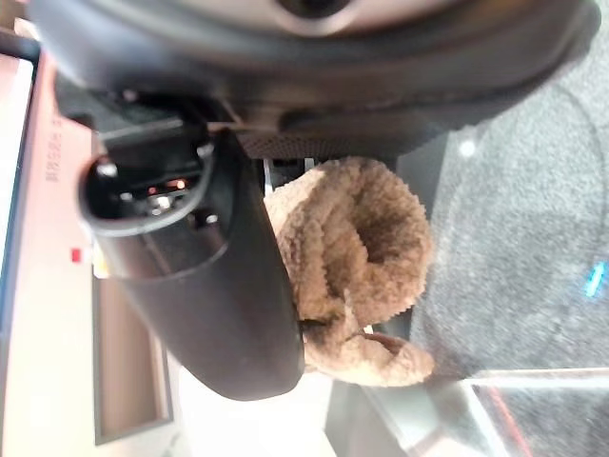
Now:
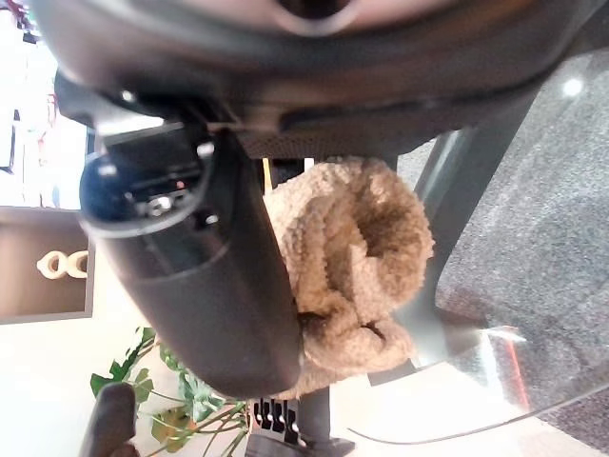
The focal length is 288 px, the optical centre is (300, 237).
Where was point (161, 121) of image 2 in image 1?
moved
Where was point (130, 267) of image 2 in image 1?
on the gripper
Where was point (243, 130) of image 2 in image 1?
on the gripper
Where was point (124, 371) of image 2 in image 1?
out of view
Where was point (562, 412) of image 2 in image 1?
out of view
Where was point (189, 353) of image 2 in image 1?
on the gripper
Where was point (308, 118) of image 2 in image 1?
on the gripper
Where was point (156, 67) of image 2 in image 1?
on the gripper
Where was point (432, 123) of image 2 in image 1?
on the gripper
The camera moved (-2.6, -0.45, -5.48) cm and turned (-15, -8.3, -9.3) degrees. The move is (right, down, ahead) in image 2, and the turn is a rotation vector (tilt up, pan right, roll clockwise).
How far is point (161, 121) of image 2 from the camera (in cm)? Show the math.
In image 1: it moved, so can't triangulate
Depth by eye: about 5.7 cm
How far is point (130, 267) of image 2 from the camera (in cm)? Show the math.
In image 1: it moves with the camera, so can't triangulate
Depth by eye: about 6.6 cm
